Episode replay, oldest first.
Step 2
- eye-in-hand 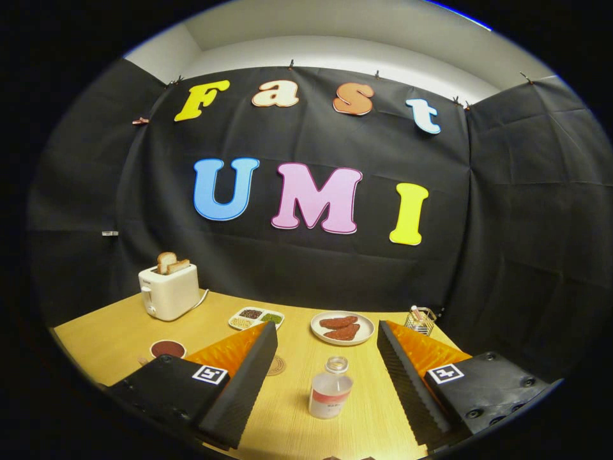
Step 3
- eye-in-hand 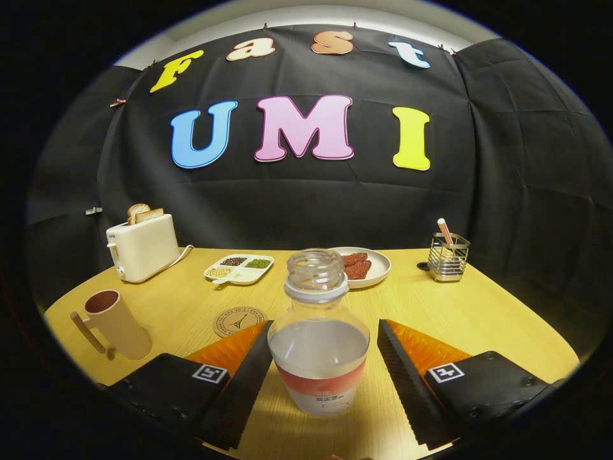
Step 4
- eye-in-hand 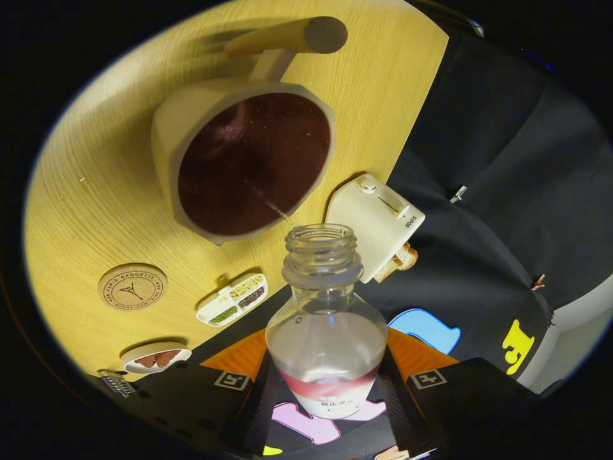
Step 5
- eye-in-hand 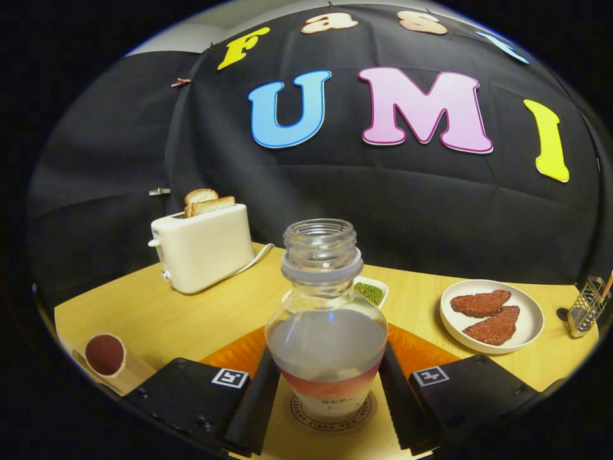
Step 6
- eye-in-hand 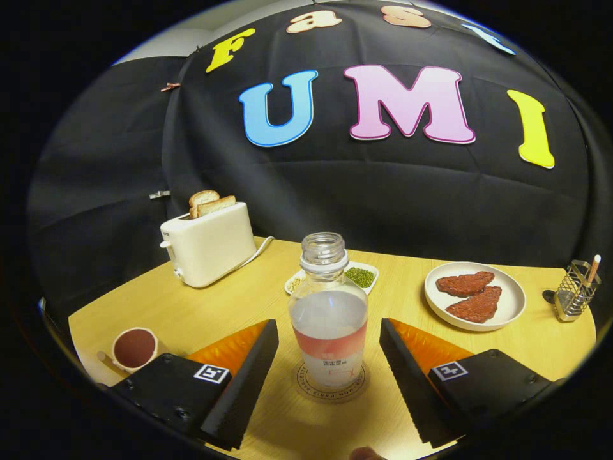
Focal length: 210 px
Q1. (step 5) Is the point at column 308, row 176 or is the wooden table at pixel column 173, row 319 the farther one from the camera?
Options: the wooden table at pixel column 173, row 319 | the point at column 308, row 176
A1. the point at column 308, row 176

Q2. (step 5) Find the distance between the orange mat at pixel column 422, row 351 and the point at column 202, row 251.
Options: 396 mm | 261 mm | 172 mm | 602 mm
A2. 396 mm

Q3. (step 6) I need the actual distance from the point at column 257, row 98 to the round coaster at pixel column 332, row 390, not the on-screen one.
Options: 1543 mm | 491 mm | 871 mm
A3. 871 mm

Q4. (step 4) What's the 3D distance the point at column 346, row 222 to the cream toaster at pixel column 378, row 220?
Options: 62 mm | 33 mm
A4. 62 mm

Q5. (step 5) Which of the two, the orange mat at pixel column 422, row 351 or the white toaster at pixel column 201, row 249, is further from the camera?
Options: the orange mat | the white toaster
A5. the white toaster

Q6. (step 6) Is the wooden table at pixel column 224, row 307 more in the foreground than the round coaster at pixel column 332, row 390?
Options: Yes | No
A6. No

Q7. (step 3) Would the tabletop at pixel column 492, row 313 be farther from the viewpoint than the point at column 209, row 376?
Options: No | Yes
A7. Yes

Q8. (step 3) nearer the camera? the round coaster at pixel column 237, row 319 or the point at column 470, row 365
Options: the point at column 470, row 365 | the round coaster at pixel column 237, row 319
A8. the point at column 470, row 365

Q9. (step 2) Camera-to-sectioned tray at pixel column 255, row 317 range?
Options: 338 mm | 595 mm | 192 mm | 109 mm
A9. 595 mm

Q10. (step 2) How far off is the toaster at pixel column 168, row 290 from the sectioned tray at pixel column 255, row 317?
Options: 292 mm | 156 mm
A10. 292 mm

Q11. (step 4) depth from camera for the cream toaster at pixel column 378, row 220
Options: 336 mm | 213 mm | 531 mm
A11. 336 mm

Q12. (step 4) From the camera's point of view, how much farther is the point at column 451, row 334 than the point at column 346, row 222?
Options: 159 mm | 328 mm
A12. 159 mm

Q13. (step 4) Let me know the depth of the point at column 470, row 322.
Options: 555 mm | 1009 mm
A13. 555 mm

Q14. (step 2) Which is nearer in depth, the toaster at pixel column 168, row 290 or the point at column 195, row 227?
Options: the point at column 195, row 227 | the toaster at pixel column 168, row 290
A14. the toaster at pixel column 168, row 290

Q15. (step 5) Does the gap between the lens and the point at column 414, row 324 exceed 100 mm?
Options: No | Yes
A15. Yes

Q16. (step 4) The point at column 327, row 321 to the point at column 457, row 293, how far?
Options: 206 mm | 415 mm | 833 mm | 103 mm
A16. 833 mm

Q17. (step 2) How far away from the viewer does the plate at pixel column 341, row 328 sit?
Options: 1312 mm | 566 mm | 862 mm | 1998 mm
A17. 566 mm

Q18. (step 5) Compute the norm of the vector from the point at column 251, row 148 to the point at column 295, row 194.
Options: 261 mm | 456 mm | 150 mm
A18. 261 mm

